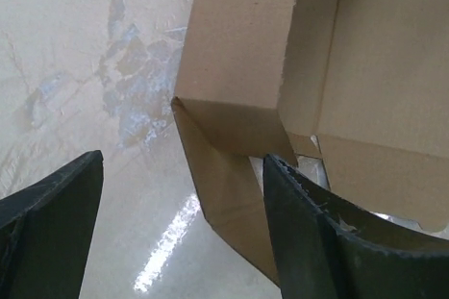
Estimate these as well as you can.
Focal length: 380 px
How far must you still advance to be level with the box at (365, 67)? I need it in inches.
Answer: 3.7 in
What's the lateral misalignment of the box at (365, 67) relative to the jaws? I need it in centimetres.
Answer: right: 11.4 cm
